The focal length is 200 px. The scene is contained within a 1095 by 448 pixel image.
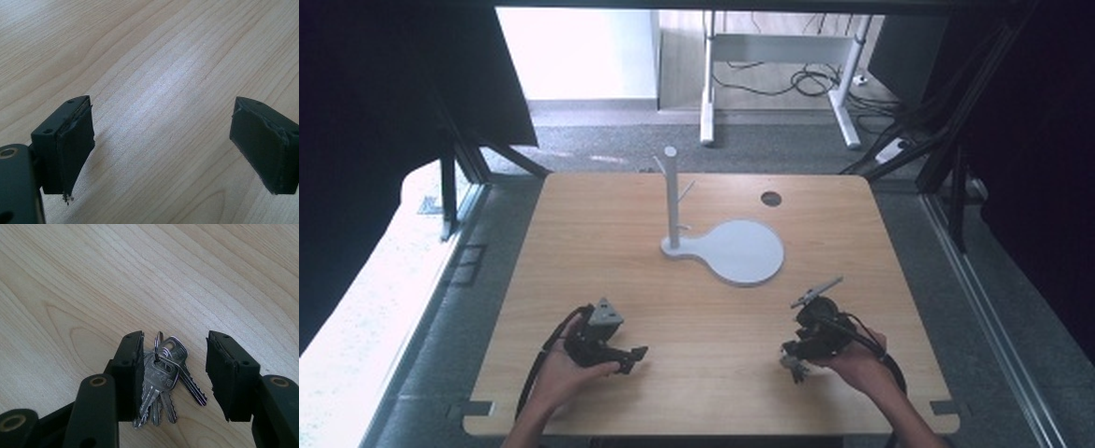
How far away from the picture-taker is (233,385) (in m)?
0.072

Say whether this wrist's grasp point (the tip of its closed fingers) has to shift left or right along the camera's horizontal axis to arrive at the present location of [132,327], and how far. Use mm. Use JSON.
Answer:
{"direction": "left", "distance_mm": 26}

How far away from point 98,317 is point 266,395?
122 millimetres

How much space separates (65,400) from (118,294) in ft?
0.284

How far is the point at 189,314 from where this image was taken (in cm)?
14.6

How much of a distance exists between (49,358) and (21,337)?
0.028 metres

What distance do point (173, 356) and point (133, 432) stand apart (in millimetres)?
60

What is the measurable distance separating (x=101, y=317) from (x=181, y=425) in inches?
3.80

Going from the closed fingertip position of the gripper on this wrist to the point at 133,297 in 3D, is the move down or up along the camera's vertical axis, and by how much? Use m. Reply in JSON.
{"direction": "up", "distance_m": 0.035}

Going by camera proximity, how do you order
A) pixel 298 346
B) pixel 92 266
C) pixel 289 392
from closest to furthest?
1. pixel 289 392
2. pixel 298 346
3. pixel 92 266

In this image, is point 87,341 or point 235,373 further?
point 87,341

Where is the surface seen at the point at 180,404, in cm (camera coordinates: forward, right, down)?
(14.0, 2.2, 4.8)

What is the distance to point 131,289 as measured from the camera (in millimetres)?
152

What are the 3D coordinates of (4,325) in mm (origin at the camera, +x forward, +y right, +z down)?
(161, -112, -8)

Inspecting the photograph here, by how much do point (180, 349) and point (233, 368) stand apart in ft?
0.226

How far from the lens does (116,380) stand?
74 mm

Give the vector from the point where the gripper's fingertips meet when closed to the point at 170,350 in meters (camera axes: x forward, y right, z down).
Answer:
(0.028, 0.001, 0.004)

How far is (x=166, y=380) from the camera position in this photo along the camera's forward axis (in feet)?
0.442

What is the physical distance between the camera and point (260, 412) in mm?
68

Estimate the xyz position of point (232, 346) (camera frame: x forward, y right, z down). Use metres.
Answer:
(0.084, 0.035, 0.005)

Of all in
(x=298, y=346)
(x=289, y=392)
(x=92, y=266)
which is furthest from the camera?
(x=92, y=266)

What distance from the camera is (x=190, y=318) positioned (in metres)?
0.145

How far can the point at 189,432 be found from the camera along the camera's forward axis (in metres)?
0.138

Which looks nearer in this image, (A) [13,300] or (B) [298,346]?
(B) [298,346]

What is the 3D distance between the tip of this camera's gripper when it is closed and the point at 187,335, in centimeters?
3.6

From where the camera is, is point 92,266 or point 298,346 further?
point 92,266

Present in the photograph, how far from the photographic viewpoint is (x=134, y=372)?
0.076 m
